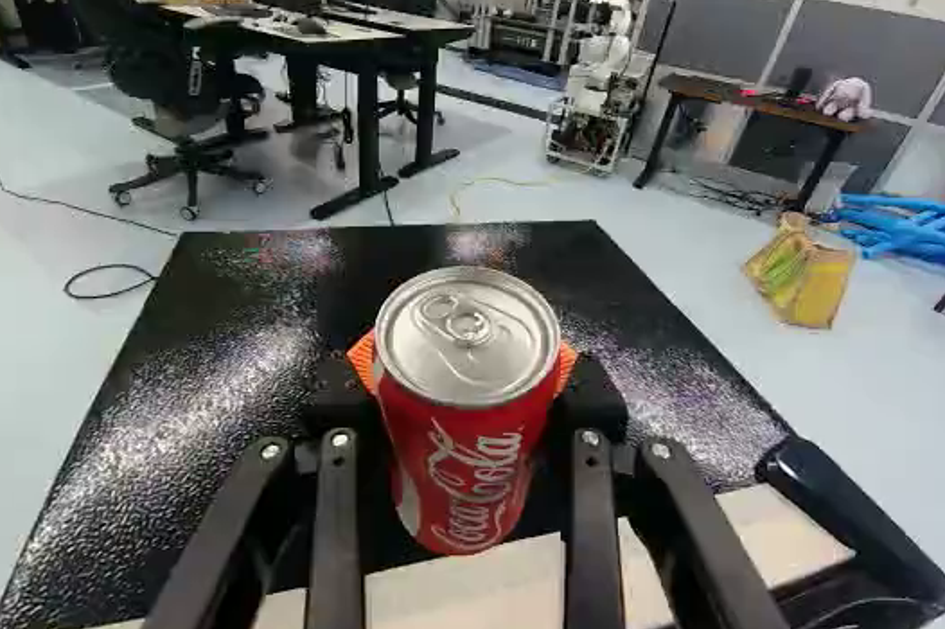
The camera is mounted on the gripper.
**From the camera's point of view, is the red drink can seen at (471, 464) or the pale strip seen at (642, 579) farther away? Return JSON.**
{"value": "pale strip"}

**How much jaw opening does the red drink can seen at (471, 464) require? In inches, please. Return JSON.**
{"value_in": 2.0}

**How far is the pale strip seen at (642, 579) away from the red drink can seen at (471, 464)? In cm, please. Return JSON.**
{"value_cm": 16.1}

